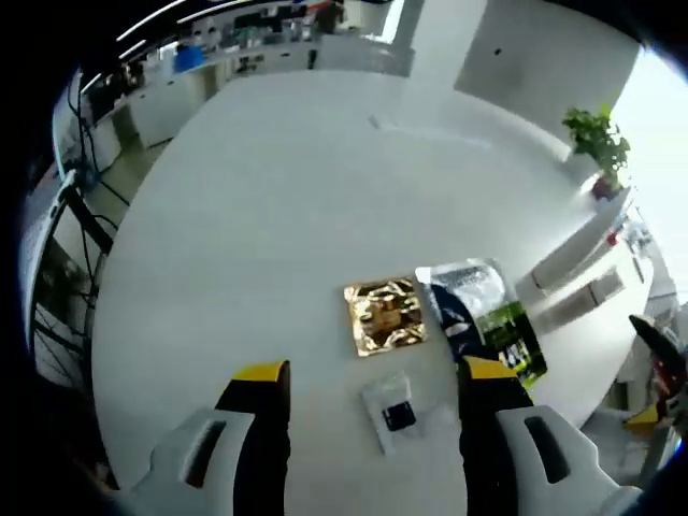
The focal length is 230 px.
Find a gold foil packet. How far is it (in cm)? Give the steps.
Location: (383, 306)
Edge pixels: (377, 282), (393, 348)
Apparent size = sqrt((393 - 377)^2 + (348 - 282)^2) = 68 px
Actual size: about 5.9 cm
Distance = focal length * actual size / apparent size = 230 * 5.9 / 68 = 20.0 cm
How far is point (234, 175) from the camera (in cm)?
25.2
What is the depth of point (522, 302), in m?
0.22
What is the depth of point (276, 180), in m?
0.26
